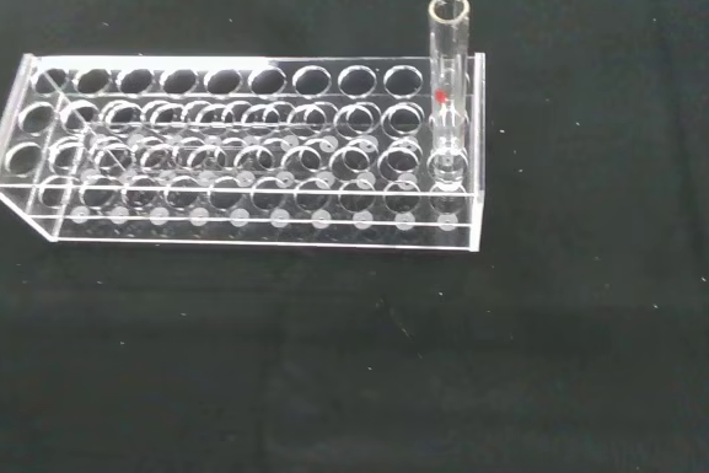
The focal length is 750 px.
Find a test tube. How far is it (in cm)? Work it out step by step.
Position in the image: (446, 87)
Edges: (433, 92), (466, 92)
Apparent span = 466 − 433 = 33 px
True span ≈ 1.5 cm
Depth = focal length × true span / apparent span = 750 × 1.5 / 33 = 34.1 cm
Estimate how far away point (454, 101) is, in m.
0.349
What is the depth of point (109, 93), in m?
0.427
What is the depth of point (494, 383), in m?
0.379
